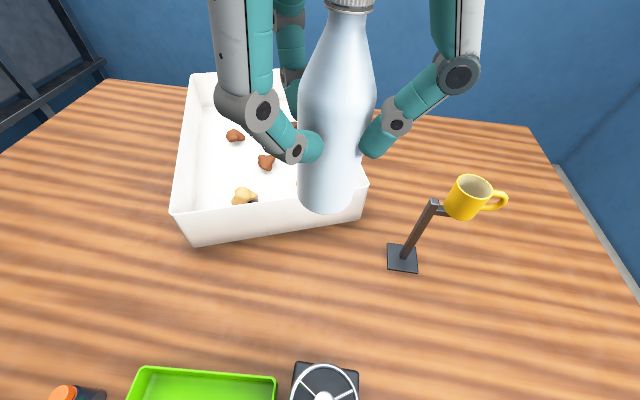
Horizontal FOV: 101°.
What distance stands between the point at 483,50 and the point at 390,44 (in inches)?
20.35

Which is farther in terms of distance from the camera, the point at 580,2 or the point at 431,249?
the point at 580,2

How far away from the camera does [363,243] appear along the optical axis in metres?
0.645

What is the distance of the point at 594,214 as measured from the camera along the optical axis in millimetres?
1670

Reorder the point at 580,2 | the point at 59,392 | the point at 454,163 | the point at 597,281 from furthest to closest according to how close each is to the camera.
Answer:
the point at 580,2, the point at 454,163, the point at 597,281, the point at 59,392

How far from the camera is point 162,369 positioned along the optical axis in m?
0.422

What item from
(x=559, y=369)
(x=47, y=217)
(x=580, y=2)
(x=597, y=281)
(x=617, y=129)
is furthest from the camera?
(x=617, y=129)

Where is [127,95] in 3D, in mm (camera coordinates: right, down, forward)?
(-738, -400, 1021)

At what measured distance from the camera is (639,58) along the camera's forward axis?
4.677 feet

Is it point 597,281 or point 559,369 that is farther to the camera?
point 597,281

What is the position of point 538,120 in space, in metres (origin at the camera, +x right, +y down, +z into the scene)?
(1.442, -0.525, 1.757)

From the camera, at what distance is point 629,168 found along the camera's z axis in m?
1.504

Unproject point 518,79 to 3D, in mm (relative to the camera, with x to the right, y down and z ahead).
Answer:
(1182, -718, 1586)

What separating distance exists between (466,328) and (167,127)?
1022 mm

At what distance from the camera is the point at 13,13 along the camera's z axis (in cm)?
131.0

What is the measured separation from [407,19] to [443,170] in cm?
107.8

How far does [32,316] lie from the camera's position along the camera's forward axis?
1.668 feet

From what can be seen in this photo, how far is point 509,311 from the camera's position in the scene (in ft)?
1.820

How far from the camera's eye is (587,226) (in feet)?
2.325

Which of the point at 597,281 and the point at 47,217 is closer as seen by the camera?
the point at 597,281

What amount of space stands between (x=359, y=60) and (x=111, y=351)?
62.1 cm

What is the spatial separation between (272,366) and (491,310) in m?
0.454

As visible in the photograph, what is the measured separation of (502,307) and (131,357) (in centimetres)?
72.5
